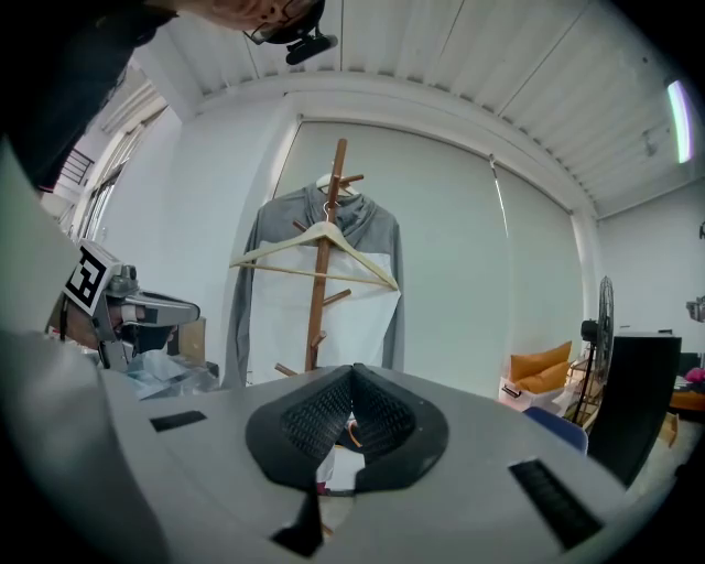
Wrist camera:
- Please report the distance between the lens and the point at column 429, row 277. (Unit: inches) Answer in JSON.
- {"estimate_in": 37.3}
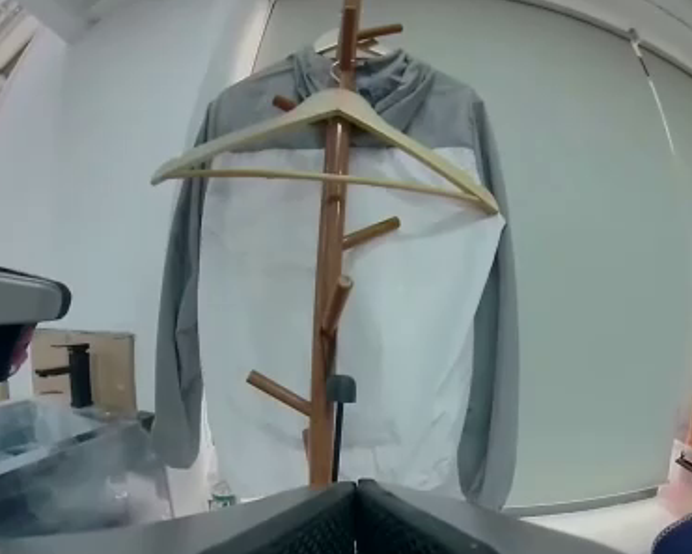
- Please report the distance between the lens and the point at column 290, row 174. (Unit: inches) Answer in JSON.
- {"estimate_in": 13.1}
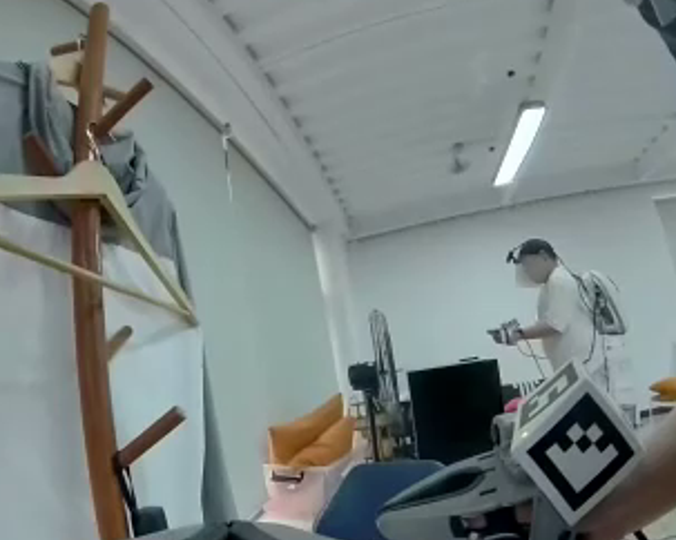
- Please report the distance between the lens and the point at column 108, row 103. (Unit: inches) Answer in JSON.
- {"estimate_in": 16.8}
